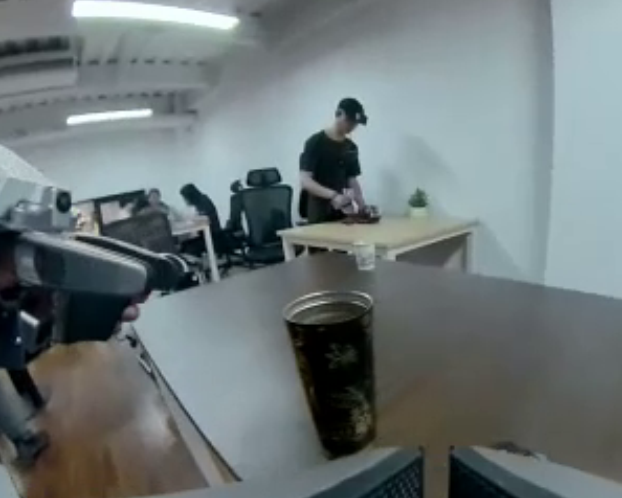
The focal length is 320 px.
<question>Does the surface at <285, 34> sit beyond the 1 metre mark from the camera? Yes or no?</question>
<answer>yes</answer>
